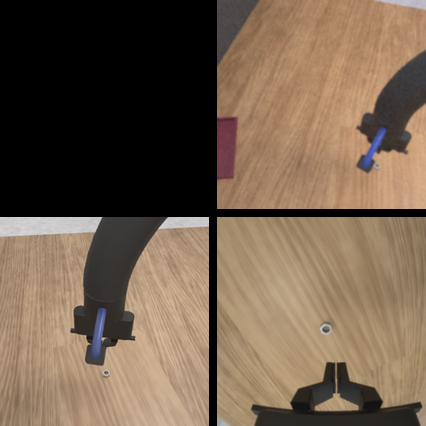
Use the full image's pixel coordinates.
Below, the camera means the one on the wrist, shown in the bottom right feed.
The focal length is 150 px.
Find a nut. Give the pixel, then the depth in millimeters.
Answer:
(325, 330), 212 millimeters

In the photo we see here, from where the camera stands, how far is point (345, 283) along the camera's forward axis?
0.601 ft

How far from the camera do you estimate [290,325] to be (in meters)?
0.214

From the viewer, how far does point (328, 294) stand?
0.191 m

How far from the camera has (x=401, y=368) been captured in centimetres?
24.6

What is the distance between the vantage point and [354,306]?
196 mm

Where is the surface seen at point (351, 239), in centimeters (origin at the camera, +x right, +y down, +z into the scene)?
(3.3, -10.0, 15.7)

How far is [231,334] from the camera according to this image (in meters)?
0.230

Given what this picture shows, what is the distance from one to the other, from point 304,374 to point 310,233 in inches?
8.96

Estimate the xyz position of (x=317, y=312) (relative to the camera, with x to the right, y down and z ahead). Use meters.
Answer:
(-0.006, -0.013, 0.203)

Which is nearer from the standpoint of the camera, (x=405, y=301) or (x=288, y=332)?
(x=405, y=301)

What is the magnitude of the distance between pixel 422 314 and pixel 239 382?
0.398m

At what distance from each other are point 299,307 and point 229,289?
11.5 centimetres

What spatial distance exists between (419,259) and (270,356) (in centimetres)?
28.1

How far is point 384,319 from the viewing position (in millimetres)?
202

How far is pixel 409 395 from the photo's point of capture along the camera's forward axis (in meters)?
0.291

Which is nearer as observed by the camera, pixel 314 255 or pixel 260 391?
pixel 314 255
